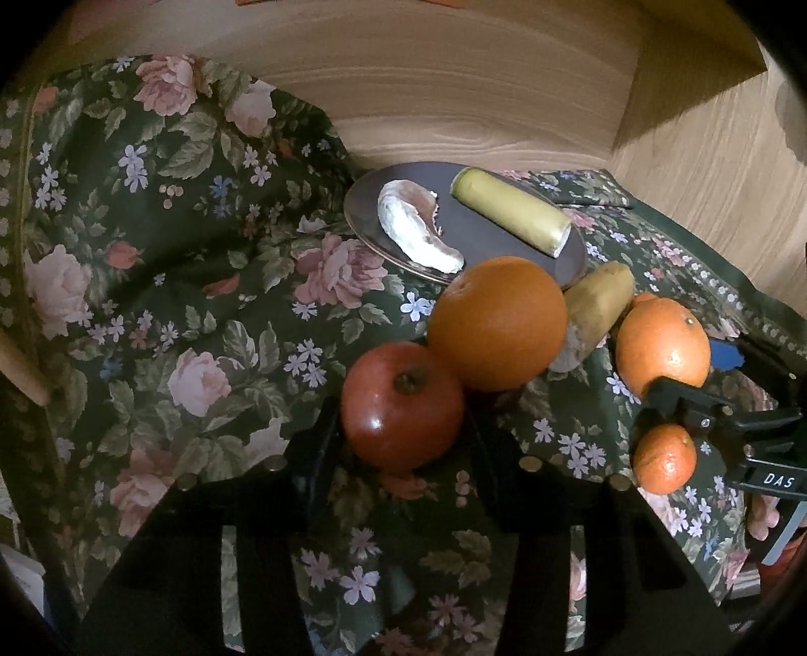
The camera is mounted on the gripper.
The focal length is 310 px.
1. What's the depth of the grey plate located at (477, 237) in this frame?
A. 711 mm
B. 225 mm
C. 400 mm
B
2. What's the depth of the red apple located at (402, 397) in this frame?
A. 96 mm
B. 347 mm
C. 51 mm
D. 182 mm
A
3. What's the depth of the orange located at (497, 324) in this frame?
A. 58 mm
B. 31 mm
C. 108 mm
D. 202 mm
C
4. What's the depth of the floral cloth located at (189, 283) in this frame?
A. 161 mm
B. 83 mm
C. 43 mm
A
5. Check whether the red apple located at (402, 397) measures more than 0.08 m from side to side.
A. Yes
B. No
B
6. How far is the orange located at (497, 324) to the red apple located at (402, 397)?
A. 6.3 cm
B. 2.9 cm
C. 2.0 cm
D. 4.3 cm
D
